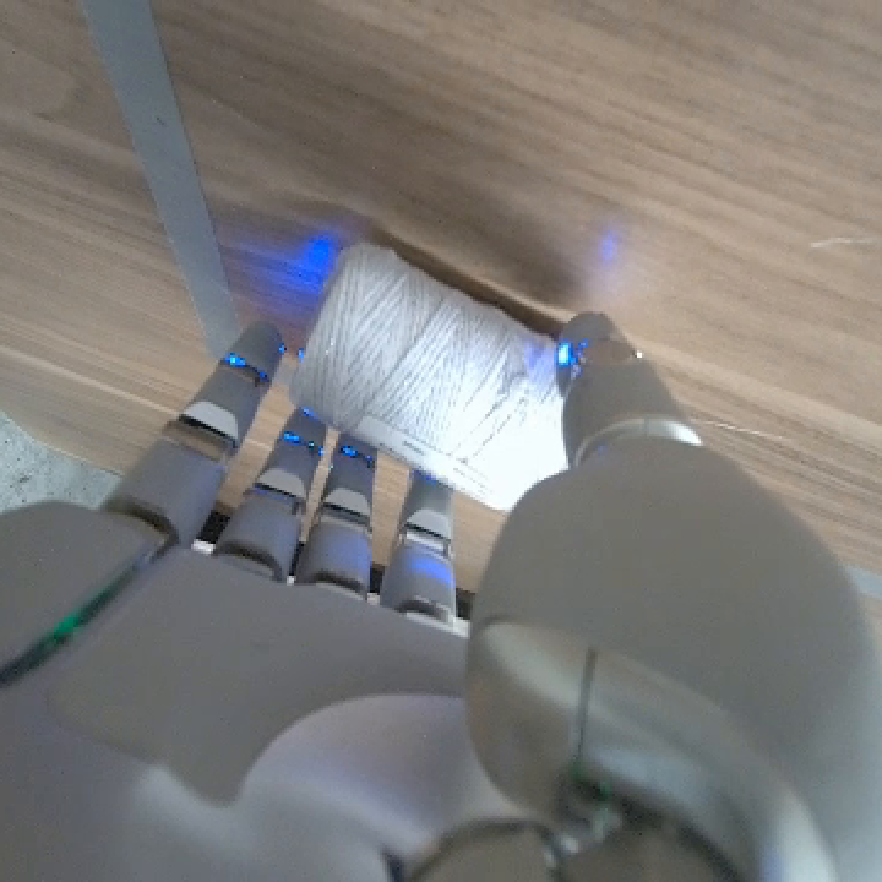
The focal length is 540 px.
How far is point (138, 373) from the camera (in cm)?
28.9
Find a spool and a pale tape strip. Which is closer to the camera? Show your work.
Spool: at (407, 388), depth ≈ 14.1 cm
Pale tape strip: at (165, 170), depth ≈ 16.5 cm
Comparison: 14.1 < 16.5
Closer to the camera: spool
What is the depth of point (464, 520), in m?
0.322
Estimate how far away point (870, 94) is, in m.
0.099
